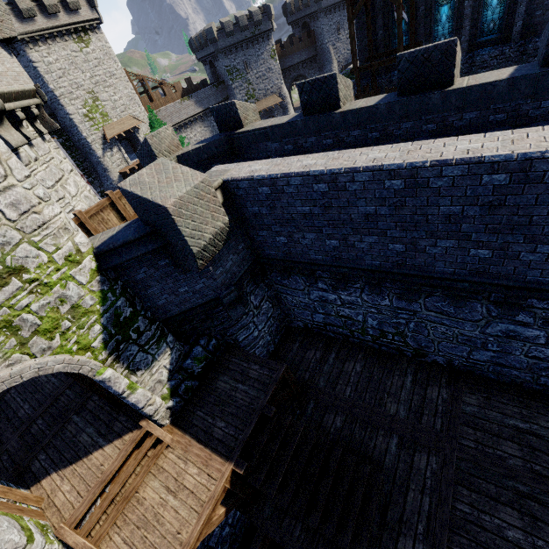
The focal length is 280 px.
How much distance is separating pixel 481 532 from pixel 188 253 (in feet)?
29.4

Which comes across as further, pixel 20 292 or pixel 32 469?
pixel 32 469

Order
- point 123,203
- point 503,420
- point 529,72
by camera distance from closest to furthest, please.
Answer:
point 529,72, point 503,420, point 123,203

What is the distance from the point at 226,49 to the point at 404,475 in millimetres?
55303

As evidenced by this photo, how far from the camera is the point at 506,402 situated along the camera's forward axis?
774 cm

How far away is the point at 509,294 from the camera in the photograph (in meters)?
5.69

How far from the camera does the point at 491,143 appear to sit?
452 centimetres

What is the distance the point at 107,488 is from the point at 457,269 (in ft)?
32.8

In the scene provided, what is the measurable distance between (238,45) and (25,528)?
56326 millimetres

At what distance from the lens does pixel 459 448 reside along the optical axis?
23.9 feet

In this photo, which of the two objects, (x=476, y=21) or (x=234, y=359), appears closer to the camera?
(x=234, y=359)

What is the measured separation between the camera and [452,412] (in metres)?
7.92

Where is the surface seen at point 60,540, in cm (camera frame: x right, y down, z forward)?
(-479, 595, 626)

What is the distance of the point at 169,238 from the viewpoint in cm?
630

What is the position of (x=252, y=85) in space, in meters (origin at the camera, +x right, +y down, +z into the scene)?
(-3.80, -32.22, 48.12)

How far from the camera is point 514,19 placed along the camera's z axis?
19260 mm

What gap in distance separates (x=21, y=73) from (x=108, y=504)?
13.3m

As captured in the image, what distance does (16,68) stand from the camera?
927 cm

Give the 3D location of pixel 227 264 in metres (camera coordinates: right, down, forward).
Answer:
(-1.32, -0.28, 7.91)

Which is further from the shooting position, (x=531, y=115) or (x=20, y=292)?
(x=531, y=115)

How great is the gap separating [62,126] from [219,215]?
39841mm

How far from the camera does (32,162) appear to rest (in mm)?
8949

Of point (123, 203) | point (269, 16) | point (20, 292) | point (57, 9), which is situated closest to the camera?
point (20, 292)
